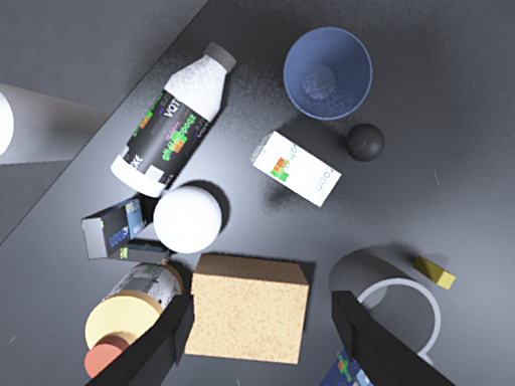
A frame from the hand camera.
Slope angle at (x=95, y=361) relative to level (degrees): 0 deg
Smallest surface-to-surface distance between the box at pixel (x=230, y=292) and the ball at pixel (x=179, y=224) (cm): 1.3 cm
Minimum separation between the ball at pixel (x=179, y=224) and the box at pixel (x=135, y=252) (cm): 0.8 cm
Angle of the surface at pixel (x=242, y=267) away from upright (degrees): 0 deg
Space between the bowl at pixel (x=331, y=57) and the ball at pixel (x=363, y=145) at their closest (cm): 2.1 cm
